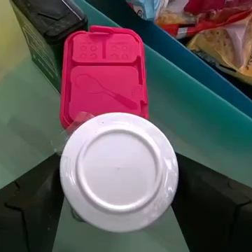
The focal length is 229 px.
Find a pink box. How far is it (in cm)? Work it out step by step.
Position in the image: (104, 73)
Opposite edges: (62, 78), (144, 72)
Size in the image = sqrt((144 - 62)^2 + (78 - 72)^2) = 82 px
Physical size ≈ 4.8 cm
Depth = focal length * physical size / size in the image = 229 * 4.8 / 82 = 13.4 cm
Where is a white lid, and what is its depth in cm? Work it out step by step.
Position in the image: (119, 170)
Opposite edges: (119, 113), (119, 232)
Size in the image = 232 - 113 = 119 px
Physical size ≈ 4.1 cm
Depth = focal length * physical size / size in the image = 229 * 4.1 / 119 = 7.9 cm
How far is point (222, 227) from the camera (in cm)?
6.8
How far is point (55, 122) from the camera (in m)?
0.209
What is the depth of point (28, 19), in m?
0.147
